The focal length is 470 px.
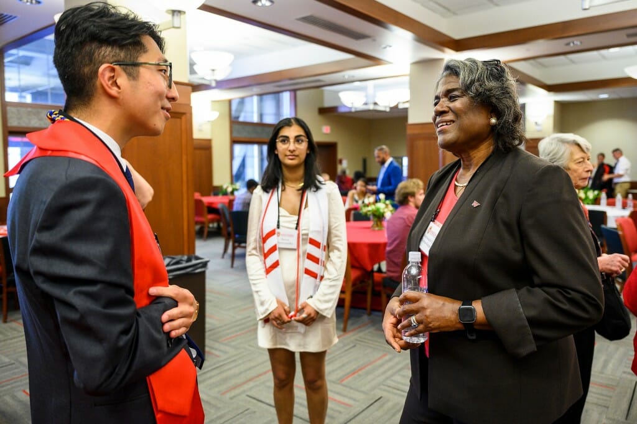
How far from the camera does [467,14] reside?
766 centimetres

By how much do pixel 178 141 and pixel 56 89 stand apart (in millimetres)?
7107

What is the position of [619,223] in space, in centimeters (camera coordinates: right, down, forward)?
(296, 11, 464)

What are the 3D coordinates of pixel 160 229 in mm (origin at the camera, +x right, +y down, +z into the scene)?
(-1377, 151, 4102)

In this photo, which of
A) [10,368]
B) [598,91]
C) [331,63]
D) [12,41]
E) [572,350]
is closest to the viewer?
[572,350]

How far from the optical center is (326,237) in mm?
2363

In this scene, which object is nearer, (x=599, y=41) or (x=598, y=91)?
(x=599, y=41)

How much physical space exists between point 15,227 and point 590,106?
55.0ft

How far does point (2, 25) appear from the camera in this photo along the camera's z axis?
20.1ft

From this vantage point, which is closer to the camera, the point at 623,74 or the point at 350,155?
the point at 623,74

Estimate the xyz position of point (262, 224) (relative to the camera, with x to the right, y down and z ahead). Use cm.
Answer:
(-28, 6, 233)

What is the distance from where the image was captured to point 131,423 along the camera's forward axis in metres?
1.02

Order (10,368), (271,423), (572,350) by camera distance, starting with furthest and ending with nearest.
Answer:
(10,368), (271,423), (572,350)

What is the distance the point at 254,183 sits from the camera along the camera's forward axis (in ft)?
26.3

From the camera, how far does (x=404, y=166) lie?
18.8 metres

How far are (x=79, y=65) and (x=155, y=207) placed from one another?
3.13 meters

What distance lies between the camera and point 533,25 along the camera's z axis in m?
7.13

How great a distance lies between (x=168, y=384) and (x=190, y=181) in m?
3.39

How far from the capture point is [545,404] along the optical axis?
1244mm

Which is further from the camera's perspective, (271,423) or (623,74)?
(623,74)

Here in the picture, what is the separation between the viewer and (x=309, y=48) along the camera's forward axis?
385 inches

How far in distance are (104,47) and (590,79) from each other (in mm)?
13056

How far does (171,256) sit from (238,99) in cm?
1047
